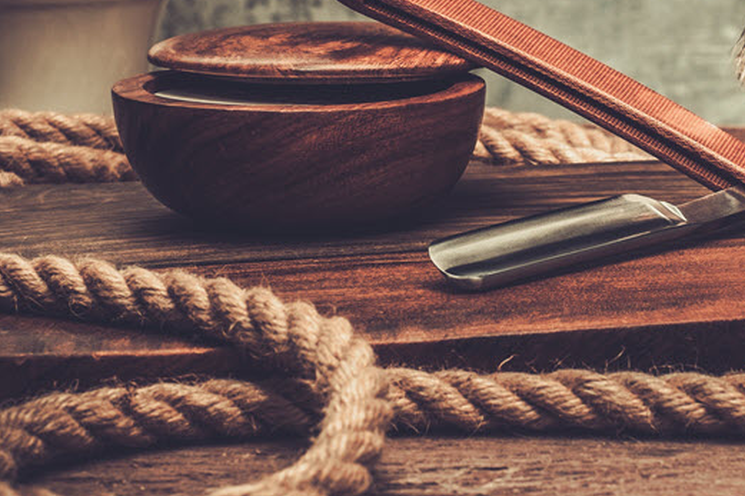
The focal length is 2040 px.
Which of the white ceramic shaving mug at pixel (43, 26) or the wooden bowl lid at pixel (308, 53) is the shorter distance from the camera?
wooden bowl lid
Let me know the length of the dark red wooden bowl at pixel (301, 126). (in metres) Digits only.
0.105
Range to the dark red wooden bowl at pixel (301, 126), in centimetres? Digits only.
57.7
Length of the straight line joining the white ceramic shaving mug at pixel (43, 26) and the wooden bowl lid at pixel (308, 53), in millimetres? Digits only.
184
